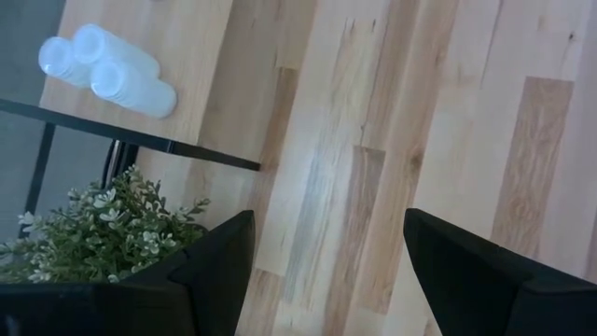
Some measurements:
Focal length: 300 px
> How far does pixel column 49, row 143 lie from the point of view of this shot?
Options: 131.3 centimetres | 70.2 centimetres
131.3 centimetres
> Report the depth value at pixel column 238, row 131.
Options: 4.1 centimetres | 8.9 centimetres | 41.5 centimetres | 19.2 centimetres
41.5 centimetres
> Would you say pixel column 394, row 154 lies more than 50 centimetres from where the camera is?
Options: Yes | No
No
